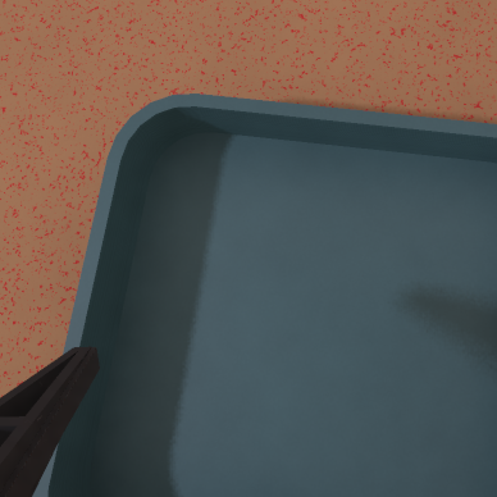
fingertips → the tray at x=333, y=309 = 61 mm.
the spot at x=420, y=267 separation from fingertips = 69 mm.
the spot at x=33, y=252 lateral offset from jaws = 104 mm left.
